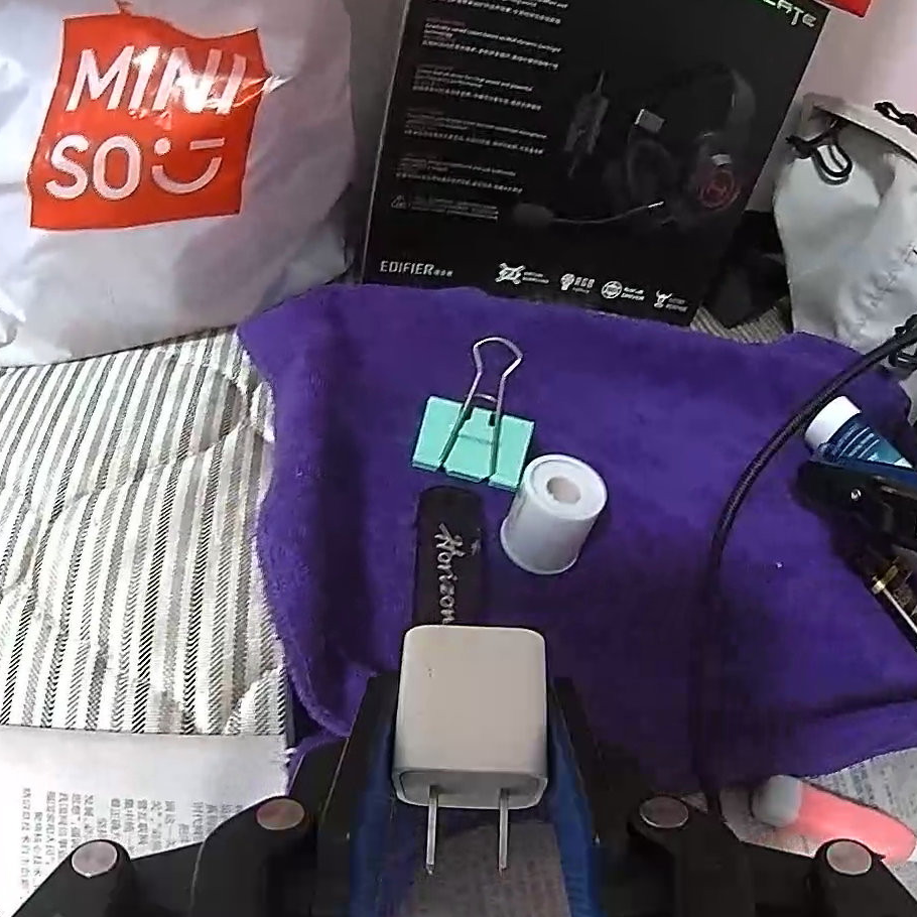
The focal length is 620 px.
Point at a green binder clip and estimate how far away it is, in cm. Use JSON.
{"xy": [465, 441], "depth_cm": 23.4}
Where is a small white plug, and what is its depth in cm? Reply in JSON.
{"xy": [470, 718], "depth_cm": 10.2}
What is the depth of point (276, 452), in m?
0.19
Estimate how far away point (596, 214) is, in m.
0.30
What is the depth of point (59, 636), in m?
0.17
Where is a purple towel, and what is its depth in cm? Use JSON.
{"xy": [817, 682], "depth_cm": 21.1}
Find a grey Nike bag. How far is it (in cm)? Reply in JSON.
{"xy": [890, 227], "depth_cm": 26.2}
